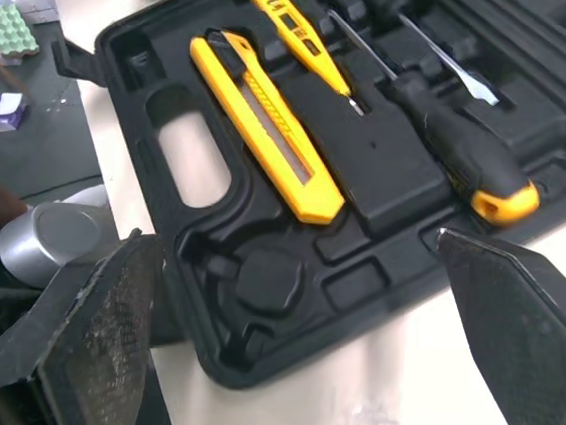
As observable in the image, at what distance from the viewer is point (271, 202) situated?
0.18m

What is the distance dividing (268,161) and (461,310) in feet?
0.36

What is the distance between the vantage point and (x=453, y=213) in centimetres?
16.6

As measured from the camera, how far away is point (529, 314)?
66 mm

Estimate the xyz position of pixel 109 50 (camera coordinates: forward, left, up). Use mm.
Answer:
(231, 105, 97)

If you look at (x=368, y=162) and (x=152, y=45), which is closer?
(x=368, y=162)

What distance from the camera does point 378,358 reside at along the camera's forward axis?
0.15 m

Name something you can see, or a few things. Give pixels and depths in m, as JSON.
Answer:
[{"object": "screwdriver", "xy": [456, 146], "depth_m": 0.167}, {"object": "yellow tester pen", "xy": [300, 31], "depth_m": 0.220}, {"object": "knife", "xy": [264, 128], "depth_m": 0.191}]

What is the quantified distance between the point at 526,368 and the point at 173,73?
0.22 m

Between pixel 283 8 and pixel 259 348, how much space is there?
0.19 metres

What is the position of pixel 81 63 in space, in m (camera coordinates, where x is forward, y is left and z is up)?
(0.210, 0.111, 0.082)

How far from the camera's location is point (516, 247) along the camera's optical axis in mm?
77

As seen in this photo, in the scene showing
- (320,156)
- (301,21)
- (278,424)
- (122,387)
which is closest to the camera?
(122,387)

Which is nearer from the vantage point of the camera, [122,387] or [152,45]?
[122,387]

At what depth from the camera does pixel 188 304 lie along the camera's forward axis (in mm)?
148

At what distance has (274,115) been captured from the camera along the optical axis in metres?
0.19

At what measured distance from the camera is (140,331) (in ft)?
0.26
